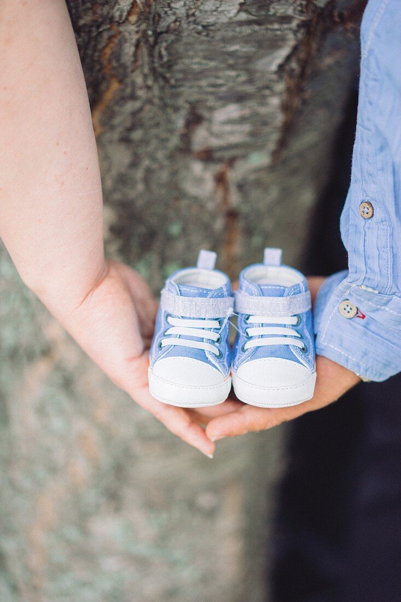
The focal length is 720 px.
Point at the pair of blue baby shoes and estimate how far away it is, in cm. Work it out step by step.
Location: (256, 343)
Edge pixels: (150, 352), (311, 322)
Size in pixels = sqrt((311 - 150)^2 + (352 - 322)^2) = 164 px
Physical size ≈ 11.3 cm
Distance from the camera = focal length * physical size / size in pixels = 720 * 11.3 / 164 = 49.6 cm
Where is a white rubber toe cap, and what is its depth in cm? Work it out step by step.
Location: (273, 383)
Edge pixels: (232, 381), (314, 383)
Size in pixels = sqrt((314 - 232)^2 + (383 - 381)^2) = 82 px
Physical size ≈ 5.4 cm
Distance from the camera = focal length * physical size / size in pixels = 720 * 5.4 / 82 = 47.4 cm
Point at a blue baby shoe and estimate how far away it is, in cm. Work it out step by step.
Location: (193, 337)
Edge pixels: (185, 407), (203, 250)
Size in pixels = sqrt((203 - 185)^2 + (407 - 250)^2) = 158 px
Physical size ≈ 10.8 cm
Distance from the camera = focal length * physical size / size in pixels = 720 * 10.8 / 158 = 49.2 cm
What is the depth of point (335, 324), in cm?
49.7
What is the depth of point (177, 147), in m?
0.585
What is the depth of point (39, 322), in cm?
64.0
